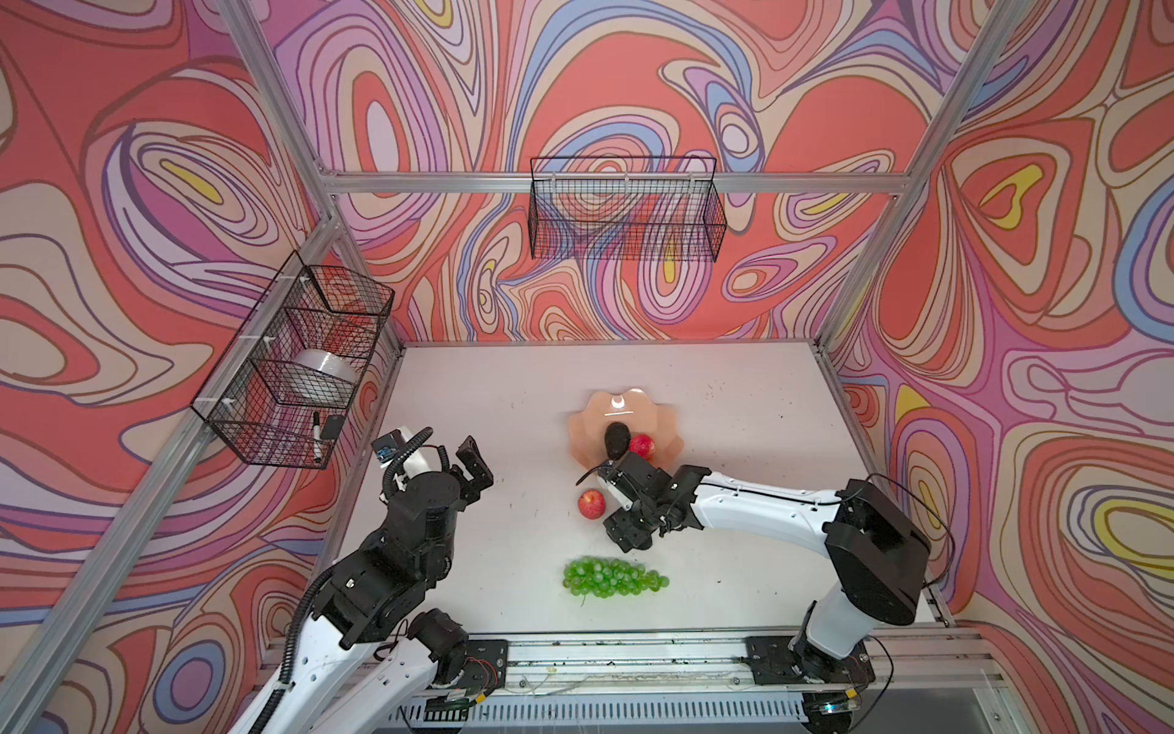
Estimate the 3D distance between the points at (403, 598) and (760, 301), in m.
1.066
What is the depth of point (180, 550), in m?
0.608
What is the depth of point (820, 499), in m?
0.501
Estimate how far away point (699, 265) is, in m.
1.110
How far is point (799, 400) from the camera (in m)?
1.121
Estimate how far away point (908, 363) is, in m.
0.949
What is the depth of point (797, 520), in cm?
49.8
